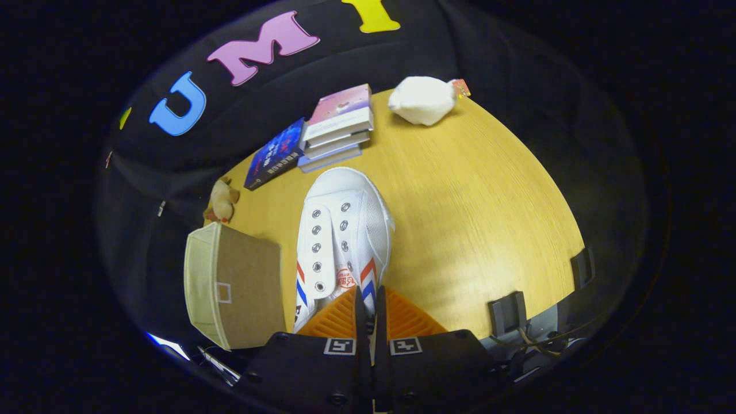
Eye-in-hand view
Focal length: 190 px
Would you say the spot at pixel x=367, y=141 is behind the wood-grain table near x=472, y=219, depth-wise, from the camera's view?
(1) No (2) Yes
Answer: (2)
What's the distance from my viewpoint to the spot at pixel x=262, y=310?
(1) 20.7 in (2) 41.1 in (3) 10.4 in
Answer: (3)
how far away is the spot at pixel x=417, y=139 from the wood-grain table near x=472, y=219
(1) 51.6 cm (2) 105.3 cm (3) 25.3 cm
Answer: (3)
